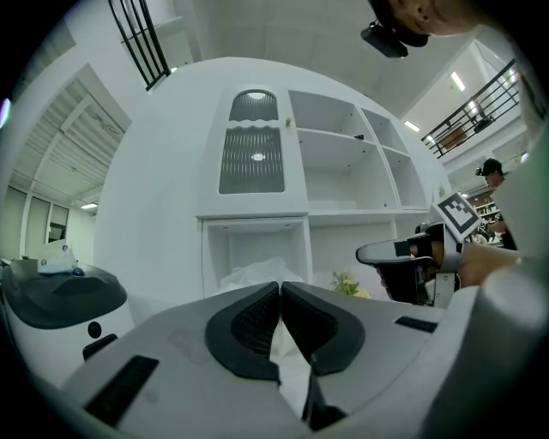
Operator: Depth to the white shelf seen at <256, 210>, please.
Robot: Approximately 31.9 cm
Operator: Depth to the surface at <217, 177>, please.
Robot: Approximately 33.0 cm
Operator: Depth to the surface at <304, 273>, please.
Robot: Approximately 34.1 cm
Operator: Depth to the surface at <314, 128>, please.
Robot: Approximately 70.5 cm
Operator: Depth to the surface at <365, 203>, please.
Robot: Approximately 57.3 cm
